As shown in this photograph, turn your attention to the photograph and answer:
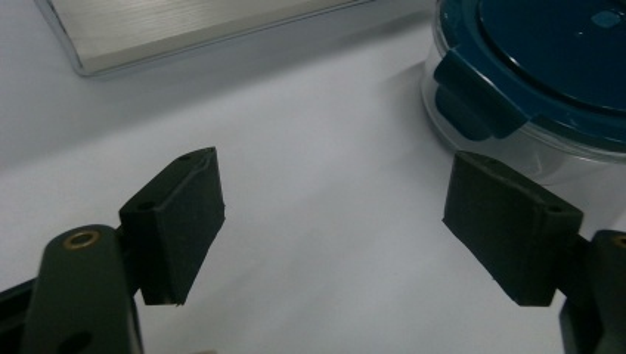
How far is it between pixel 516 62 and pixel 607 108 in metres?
0.04

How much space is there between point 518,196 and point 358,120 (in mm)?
142

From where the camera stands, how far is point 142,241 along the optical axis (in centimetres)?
7.2

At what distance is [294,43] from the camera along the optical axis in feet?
0.79

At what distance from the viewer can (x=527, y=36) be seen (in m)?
0.16

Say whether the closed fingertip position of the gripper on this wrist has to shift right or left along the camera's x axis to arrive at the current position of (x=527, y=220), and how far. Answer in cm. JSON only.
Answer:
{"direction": "right", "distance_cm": 4.6}

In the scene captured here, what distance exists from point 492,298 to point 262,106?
17.0 cm

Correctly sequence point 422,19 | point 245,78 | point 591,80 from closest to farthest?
1. point 591,80
2. point 245,78
3. point 422,19

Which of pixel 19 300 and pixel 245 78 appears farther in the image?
pixel 245 78

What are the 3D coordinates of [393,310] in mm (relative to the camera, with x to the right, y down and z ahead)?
(39, 64, 154)

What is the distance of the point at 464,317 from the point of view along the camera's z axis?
0.16 meters

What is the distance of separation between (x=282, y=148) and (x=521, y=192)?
0.439ft

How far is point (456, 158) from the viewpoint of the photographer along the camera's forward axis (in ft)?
0.33

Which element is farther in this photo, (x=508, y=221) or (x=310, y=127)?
(x=310, y=127)

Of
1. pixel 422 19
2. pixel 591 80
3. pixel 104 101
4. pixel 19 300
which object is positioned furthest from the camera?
pixel 422 19

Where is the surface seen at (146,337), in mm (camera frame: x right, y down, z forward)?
(-69, 66, 131)

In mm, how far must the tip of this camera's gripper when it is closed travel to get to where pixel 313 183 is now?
75

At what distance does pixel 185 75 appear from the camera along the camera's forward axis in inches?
8.07

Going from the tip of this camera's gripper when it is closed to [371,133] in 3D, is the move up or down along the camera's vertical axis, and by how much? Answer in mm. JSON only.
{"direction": "up", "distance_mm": 24}

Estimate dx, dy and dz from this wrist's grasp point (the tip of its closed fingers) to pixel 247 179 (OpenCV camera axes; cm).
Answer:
(-4.1, 0.6, 6.9)

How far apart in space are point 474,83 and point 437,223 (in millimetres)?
79

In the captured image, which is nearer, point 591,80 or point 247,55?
point 591,80

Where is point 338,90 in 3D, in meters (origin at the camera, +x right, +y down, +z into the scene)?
(0.018, -0.060, 0.224)

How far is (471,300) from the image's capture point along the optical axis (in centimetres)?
16.4

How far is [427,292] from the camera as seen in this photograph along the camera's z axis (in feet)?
0.53

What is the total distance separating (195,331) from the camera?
0.14 m
